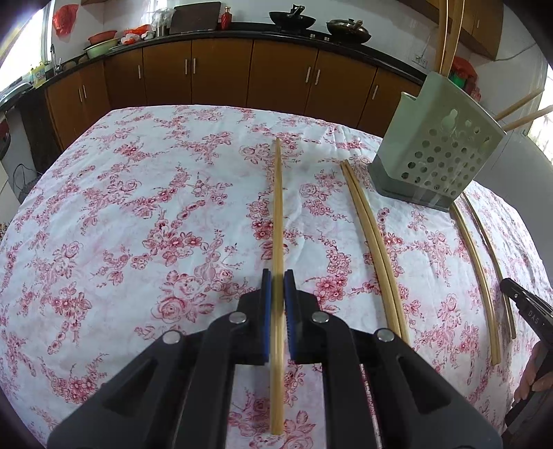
Comparing point column 410, row 113 and point column 131, row 312, the more distant object is point column 410, row 113.
Between point column 258, row 127 and point column 161, row 288, the more distant from the lens is point column 258, row 127.
Between point column 405, row 140 and point column 263, row 368, the one more in the foreground is point column 263, row 368.
The z-distance from the camera to point column 193, row 305 is 111 millimeters.
